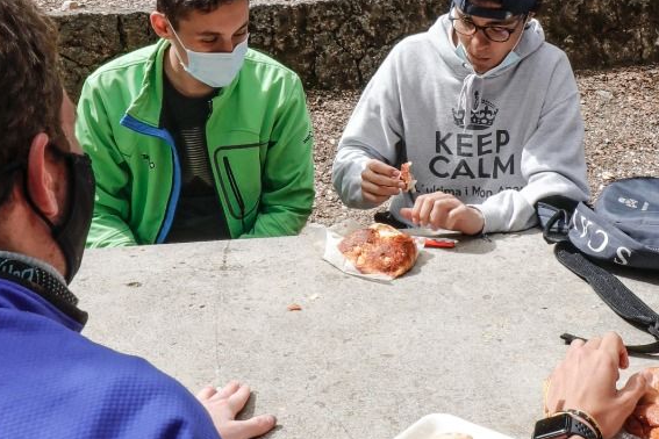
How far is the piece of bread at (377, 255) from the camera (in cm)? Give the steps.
Opposite edges: (337, 247), (418, 256)
Real span ≈ 18.6 cm
Span in pixels = √((418 - 337)² + (256 - 247)²) = 81 px
Focal length ≈ 990 px
Distance = focal length · real span / span in pixels = 990 · 18.6 / 81 = 227.3 cm
